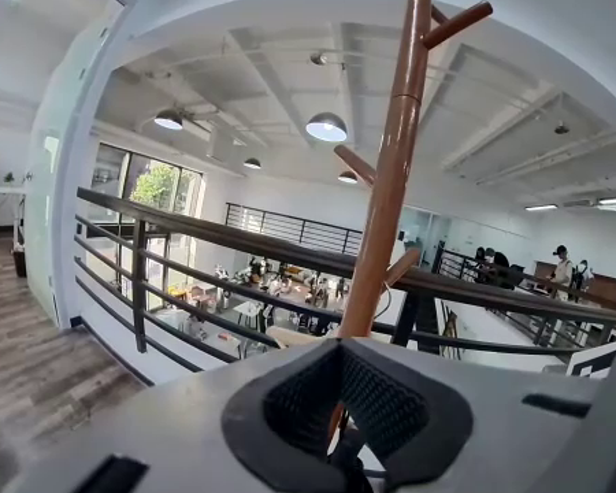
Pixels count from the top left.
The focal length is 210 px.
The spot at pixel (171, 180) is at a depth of seventeen feet.
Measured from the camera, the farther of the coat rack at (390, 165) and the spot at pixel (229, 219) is the spot at pixel (229, 219).
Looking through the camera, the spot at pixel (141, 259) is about three feet away.
